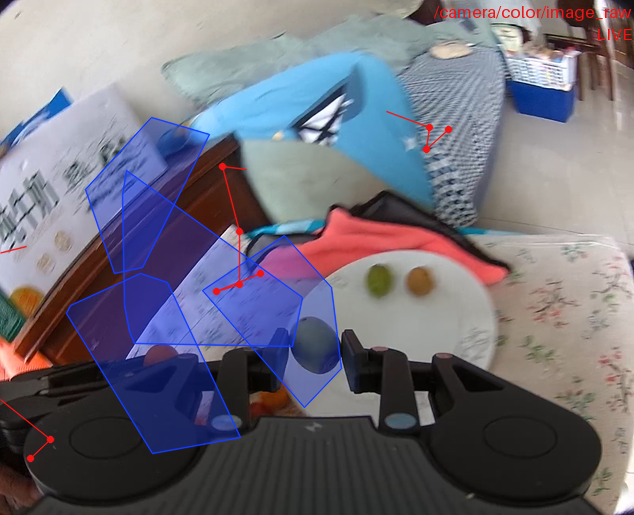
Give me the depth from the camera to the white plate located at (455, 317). 0.243 meters
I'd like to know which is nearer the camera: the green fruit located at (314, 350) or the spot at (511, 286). the green fruit located at (314, 350)
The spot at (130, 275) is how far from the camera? 0.370 meters
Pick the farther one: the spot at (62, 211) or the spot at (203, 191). the spot at (203, 191)
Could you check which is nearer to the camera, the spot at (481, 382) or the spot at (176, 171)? the spot at (481, 382)
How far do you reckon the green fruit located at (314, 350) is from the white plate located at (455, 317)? 0.170 meters
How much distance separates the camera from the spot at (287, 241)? 0.411 meters
